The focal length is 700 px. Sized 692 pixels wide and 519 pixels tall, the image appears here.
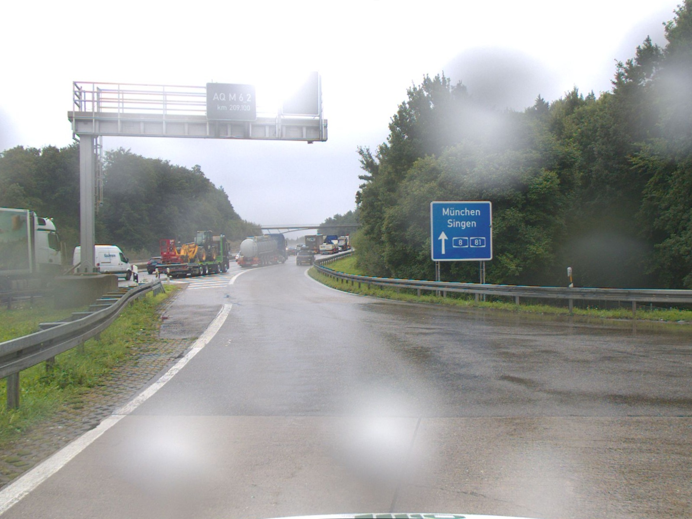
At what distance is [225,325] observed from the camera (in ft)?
52.9

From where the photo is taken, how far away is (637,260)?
3659 cm

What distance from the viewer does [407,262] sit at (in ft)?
122

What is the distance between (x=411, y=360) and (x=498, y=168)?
75.7ft

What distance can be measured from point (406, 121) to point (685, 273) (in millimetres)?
18733

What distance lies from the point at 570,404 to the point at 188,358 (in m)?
5.95

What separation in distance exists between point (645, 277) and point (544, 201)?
9634 millimetres

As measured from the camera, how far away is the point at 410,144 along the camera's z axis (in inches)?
1746

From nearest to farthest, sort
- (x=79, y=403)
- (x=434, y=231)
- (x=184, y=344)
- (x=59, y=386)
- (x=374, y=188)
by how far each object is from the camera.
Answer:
1. (x=79, y=403)
2. (x=59, y=386)
3. (x=184, y=344)
4. (x=434, y=231)
5. (x=374, y=188)

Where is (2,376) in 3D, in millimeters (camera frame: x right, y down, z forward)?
(-2974, 970, 6179)

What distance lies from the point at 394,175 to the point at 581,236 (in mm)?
11722

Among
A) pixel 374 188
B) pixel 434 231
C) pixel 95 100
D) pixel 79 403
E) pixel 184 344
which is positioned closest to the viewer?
pixel 79 403

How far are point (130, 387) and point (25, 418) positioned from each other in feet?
6.64

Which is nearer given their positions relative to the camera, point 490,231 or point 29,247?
point 490,231

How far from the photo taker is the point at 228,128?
83.2 feet

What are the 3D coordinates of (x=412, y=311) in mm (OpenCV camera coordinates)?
(2683, 1993, 27943)

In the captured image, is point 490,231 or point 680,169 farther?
point 680,169

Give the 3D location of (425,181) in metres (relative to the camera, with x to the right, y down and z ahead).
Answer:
(3.93, -3.68, 34.12)

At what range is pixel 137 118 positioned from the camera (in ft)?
81.5

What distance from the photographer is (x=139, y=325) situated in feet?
53.1

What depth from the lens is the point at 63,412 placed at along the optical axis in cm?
725

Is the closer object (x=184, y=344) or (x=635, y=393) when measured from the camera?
(x=635, y=393)

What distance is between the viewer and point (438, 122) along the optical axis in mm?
41014
